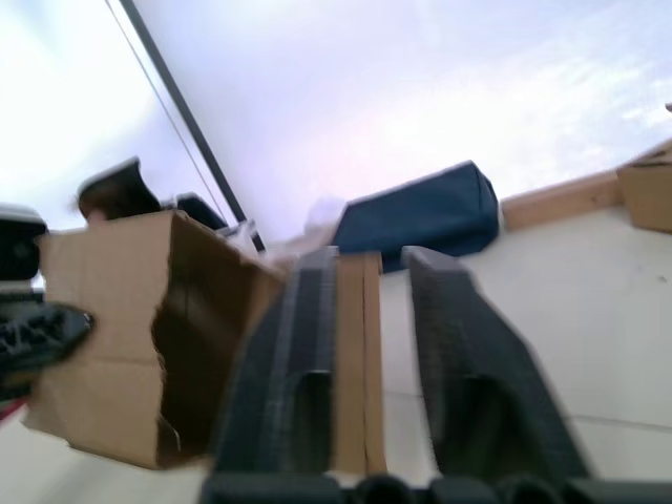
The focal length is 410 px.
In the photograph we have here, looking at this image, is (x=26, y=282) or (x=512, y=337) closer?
(x=512, y=337)

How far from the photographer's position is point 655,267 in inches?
13.93

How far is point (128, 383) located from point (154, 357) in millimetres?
17

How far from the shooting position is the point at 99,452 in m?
0.170

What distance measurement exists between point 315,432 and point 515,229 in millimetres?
517

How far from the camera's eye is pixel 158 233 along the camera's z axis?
17.6 cm

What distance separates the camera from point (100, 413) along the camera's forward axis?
0.171 m

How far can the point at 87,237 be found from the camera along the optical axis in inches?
7.78

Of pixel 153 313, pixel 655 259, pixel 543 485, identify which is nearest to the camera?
pixel 543 485

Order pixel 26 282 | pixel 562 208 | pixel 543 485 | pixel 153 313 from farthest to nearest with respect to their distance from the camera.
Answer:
1. pixel 562 208
2. pixel 26 282
3. pixel 153 313
4. pixel 543 485

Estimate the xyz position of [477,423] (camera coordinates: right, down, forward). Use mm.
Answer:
(25, 31, 73)

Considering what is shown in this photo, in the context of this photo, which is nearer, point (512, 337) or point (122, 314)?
point (512, 337)

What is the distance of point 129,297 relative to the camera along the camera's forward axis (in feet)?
0.577

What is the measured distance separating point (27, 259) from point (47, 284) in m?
0.052

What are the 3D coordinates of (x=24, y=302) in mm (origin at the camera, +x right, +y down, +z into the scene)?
(-173, 29, 222)

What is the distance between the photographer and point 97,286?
187 millimetres

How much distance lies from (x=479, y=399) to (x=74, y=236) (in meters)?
0.209

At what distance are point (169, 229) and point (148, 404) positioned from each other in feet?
0.234

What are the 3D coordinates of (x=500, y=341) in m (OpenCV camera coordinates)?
(0.028, 0.016, 0.071)

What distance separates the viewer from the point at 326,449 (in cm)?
7.9

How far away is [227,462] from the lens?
0.060 metres

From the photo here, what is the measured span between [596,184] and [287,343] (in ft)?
1.736

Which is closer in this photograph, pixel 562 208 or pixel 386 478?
pixel 386 478
